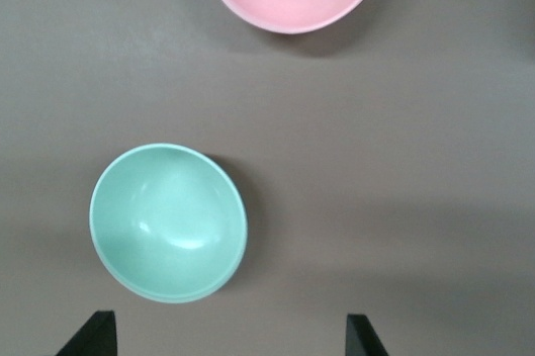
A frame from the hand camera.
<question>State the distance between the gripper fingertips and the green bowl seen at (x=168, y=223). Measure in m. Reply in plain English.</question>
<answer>The green bowl seen at (x=168, y=223) sits 0.22 m from the gripper's fingertips.</answer>
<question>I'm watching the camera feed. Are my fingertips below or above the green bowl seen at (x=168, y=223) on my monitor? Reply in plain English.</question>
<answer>In the photo, the fingertips are below the green bowl seen at (x=168, y=223).</answer>
